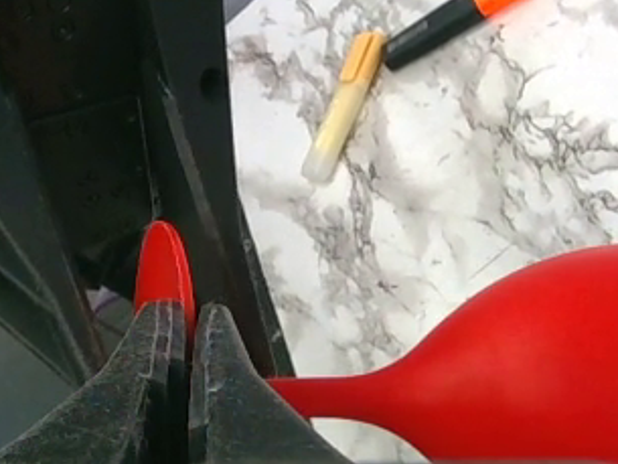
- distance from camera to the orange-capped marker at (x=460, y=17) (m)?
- 0.530m
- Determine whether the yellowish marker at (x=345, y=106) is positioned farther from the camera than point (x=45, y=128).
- yes
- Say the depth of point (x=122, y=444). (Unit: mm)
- 80mm
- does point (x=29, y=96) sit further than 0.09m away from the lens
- yes
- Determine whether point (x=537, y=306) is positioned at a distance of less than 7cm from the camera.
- no
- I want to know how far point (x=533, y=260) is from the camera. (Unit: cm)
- 43.0cm
